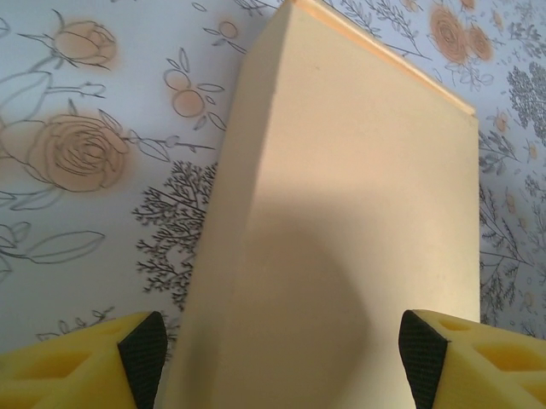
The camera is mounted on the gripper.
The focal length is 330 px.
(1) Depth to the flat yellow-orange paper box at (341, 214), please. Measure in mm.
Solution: Around 103 mm.
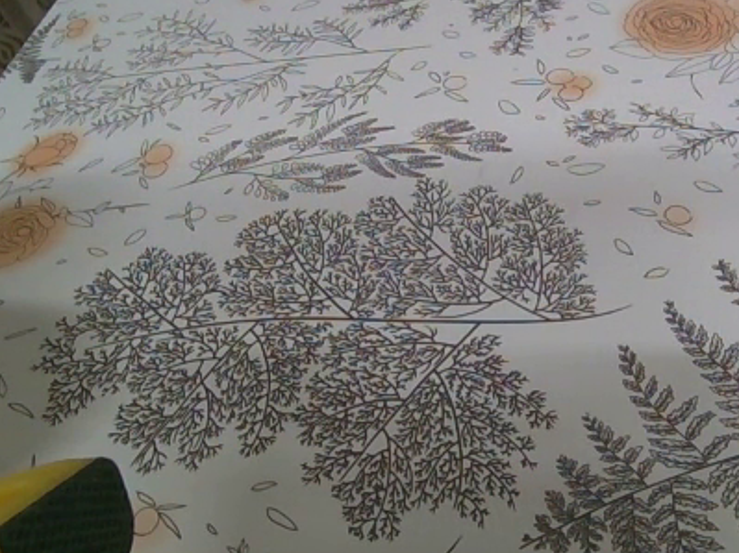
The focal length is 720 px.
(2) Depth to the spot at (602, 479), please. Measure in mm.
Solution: Around 160 mm.
